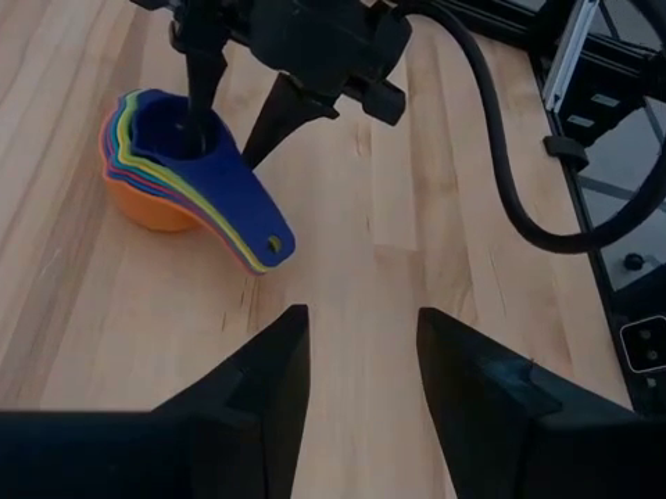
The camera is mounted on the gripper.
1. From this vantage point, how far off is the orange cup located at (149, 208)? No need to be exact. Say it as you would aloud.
two hundred ninety-four millimetres
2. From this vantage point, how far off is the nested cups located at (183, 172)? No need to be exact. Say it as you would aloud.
two hundred sixty-nine millimetres
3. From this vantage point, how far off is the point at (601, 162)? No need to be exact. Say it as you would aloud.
two thousand one hundred sixty-eight millimetres
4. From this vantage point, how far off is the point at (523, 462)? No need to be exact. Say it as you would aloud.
sixty-two millimetres
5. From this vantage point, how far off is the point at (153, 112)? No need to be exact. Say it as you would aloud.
two hundred eighty-one millimetres
